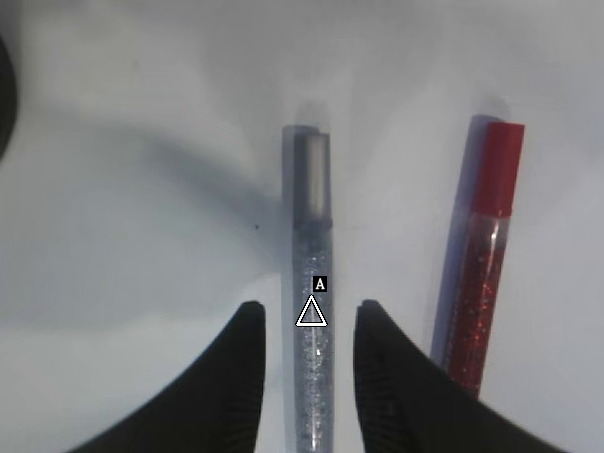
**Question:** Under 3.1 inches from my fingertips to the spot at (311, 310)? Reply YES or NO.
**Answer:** YES

